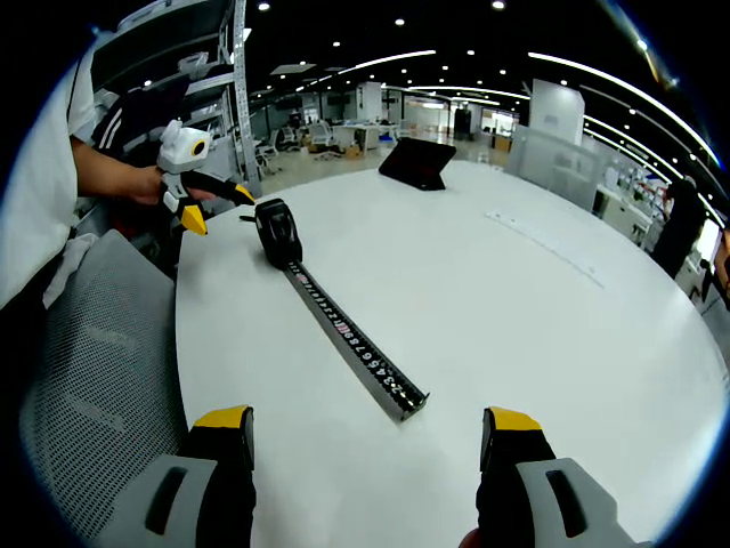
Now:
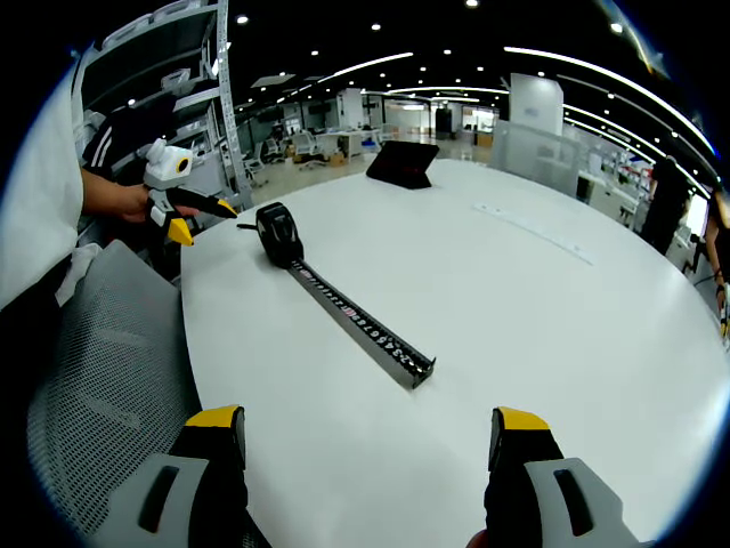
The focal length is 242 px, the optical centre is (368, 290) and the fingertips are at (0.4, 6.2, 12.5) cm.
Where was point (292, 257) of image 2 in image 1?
[289, 258]
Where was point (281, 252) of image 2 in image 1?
[277, 253]
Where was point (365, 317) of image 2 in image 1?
[359, 336]
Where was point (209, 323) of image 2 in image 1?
[201, 324]
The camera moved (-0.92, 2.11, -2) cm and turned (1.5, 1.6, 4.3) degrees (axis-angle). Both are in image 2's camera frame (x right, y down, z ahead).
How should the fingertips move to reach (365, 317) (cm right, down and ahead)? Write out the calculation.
In image 1: (359, 336)
Lens distortion: small
With the camera's turn undone = (359, 336) rotated by (-1.5, -1.6, -4.3) degrees = (356, 343)
Shift in y = 343 − 317 = 26 px
Pixels from centre = 343 − 290 = 53 px
Depth = (focal length × move down − pixels from centre × move ahead) / shift = (242 × 2.11 − 53 × (-2)) / 26 = (510.62 − (-106)) / 26 = 616.62 / 26 = 23.7 cm
Right of the camera = (x − centre x) × depth / focal length = (365 − 368) × 23.7 / 242 = -0.3 cm
Down from the camera = (y − centre y) × depth / focal length = (317 − 290) × 23.7 / 242 = 2.6 cm
Offset = (right, down, depth) − fingertips = (-0.3, 2.6, 23.7) − (0.4, 6.2, 12.5) = (-0.7, -3.6, 11.2) cm
Between the fingers? no
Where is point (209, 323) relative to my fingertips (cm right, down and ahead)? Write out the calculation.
In image 1: (201, 324)
Lens distortion: too large to triangulate
Depth by eye ≈ 26.5 cm
Right of the camera ≈ -20.9 cm
Down from the camera ≈ 4.4 cm
Offset = (right, down, depth) − fingertips = (-20.9, 4.4, 26.5) − (0.4, 6.2, 12.5) = (-21.3, -1.8, 14.0) cm
Between the fingers? no
